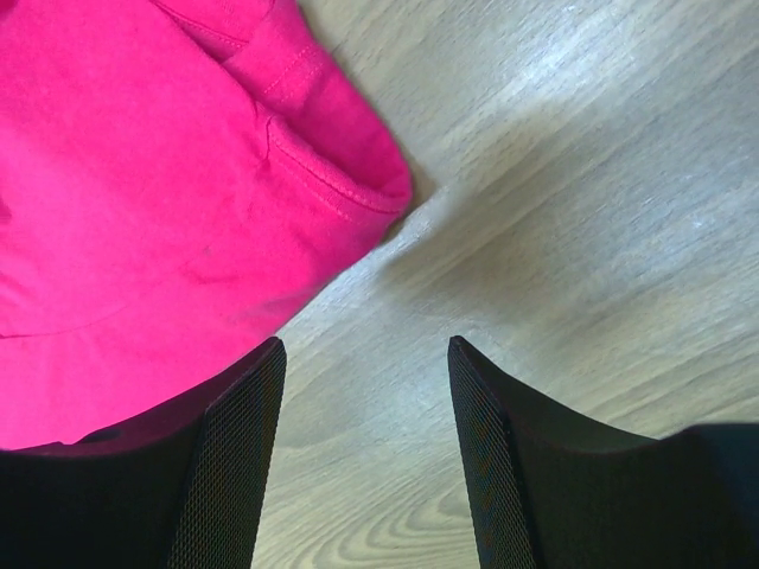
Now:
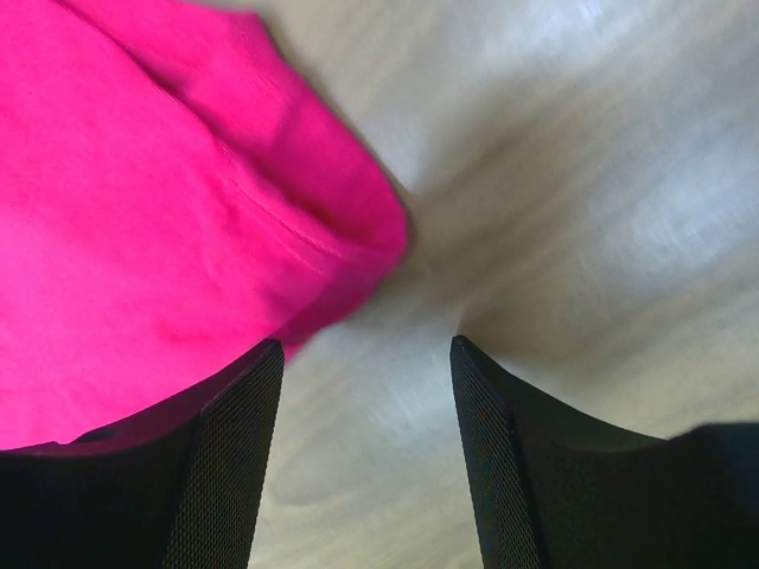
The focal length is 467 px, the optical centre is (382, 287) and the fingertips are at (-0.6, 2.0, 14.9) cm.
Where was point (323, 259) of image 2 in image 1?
[344, 201]
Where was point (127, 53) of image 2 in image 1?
[180, 27]
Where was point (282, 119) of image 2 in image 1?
[311, 88]
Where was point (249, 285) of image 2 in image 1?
[277, 226]
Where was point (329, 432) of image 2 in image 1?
[328, 375]
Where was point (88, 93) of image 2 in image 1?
[141, 59]
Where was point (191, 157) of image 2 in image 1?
[230, 116]
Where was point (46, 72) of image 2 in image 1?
[104, 40]
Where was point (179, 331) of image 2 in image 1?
[205, 273]
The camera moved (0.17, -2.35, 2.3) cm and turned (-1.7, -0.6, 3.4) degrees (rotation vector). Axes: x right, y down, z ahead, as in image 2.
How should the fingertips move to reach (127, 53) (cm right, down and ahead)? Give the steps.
In image 1: (180, 27)
Lens distortion: small
Corrected for the turn = (180, 27) rotated by (1.7, 0.6, -3.4) degrees = (167, 22)
Shift in x = 167 − 127 = 40 px
Pixels from centre = 167 − 382 = -215 px
Depth = (focal length × move right − pixels from centre × move ahead) ÷ shift = (467 × 0.17 − (-215) × 2.3) ÷ 40 = (79.39 − (-494.5)) ÷ 40 = 573.89 ÷ 40 = 14.3 cm
Right of the camera = (x − centre x) × depth ÷ focal length = (127 − 382) × 14.3 ÷ 467 = -7.8 cm
Down from the camera = (y − centre y) × depth ÷ focal length = (53 − 287) × 14.3 ÷ 467 = -7.2 cm
Offset = (right, down, depth) − fingertips = (-7.8, -7.2, 14.3) − (-0.6, 2.0, 14.9) = (-7.2, -9.2, -0.6) cm
Between the fingers? no
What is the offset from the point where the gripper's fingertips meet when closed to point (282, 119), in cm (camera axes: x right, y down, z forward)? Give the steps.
In image 1: (311, 88)
Lens distortion: small
Corrected for the turn = (311, 88) rotated by (1.7, 0.6, -3.4) degrees = (303, 76)
Shift in y = 76 − 119 = -43 px
Pixels from centre = 76 − 287 = -211 px
Depth = (focal length × move down − pixels from centre × move ahead) ÷ shift = (467 × (-2.35) − (-211) × 2.3) ÷ (-43) = (-1097.45 − (-485.3)) ÷ (-43) = -612.15 ÷ (-43) = 14.2 cm
Right of the camera = (x − centre x) × depth ÷ focal length = (282 − 382) × 14.2 ÷ 467 = -3.0 cm
Down from the camera = (y − centre y) × depth ÷ focal length = (119 − 287) × 14.2 ÷ 467 = -5.1 cm
Offset = (right, down, depth) − fingertips = (-3.0, -5.1, 14.2) − (-0.6, 2.0, 14.9) = (-2.4, -7.1, -0.7) cm
Between the fingers? no
